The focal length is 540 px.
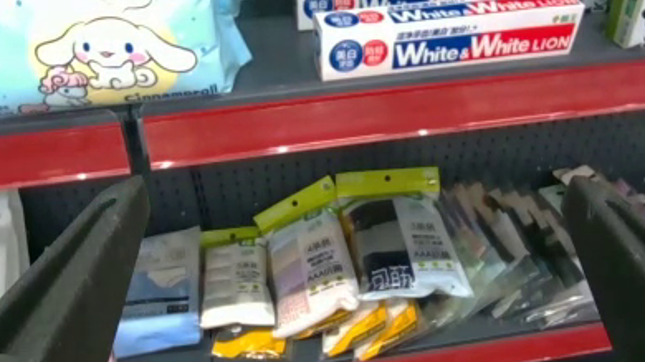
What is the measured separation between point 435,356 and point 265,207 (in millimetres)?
336

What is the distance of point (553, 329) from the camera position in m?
0.696

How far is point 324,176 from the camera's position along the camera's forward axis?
0.806m

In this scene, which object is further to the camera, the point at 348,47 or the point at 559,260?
the point at 559,260

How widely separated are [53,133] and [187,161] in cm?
9.7

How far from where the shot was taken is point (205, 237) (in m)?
0.812

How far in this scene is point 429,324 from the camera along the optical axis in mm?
672

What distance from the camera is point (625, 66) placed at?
1.471 feet

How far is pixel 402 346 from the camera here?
0.677 metres

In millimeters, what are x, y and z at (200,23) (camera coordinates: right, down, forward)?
(-82, -105, 373)

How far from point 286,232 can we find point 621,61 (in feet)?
1.552

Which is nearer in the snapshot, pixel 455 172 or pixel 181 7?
pixel 181 7

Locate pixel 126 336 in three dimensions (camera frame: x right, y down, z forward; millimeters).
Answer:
(-251, 199, 682)

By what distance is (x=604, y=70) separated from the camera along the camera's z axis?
17.55 inches

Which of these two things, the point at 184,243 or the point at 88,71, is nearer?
the point at 88,71

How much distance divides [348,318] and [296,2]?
0.382 meters

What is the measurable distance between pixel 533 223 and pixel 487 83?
0.444 m

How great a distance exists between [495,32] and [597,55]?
94 mm

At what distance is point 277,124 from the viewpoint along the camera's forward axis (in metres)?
0.412

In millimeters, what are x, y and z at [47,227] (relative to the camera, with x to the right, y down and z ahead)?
(-399, 67, 777)

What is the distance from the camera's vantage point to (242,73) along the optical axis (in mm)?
432
